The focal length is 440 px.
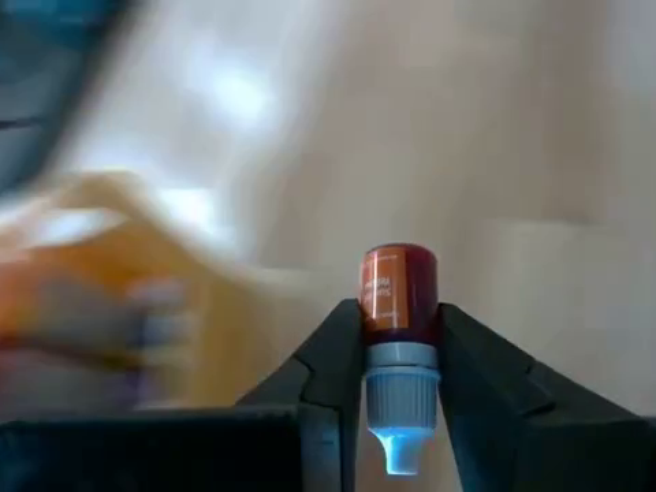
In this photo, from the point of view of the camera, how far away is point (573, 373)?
0.131 meters

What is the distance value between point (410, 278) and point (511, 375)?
0.035m

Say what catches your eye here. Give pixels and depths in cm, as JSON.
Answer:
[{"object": "white cap", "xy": [402, 399], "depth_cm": 8.7}, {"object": "small red dropper bottle", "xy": [399, 286], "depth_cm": 9.8}]

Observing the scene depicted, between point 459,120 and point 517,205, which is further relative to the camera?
point 459,120

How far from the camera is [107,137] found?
0.333 metres

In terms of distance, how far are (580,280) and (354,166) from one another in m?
0.111

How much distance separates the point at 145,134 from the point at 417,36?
0.191 metres

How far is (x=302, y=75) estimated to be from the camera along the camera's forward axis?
258 mm

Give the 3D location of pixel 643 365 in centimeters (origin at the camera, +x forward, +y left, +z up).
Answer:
(12.3, -9.4, -3.6)

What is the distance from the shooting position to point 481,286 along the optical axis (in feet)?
0.515

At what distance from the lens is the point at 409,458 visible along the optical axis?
0.285 ft

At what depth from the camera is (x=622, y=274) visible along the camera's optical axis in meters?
0.136

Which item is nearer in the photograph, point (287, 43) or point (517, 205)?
point (517, 205)

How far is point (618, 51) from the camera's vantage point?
0.169 meters

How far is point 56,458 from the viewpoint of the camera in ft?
0.120

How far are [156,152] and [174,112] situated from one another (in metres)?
0.031

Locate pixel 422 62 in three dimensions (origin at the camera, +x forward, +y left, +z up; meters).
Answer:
(0.217, -0.047, 0.091)

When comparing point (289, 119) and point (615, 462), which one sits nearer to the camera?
point (615, 462)
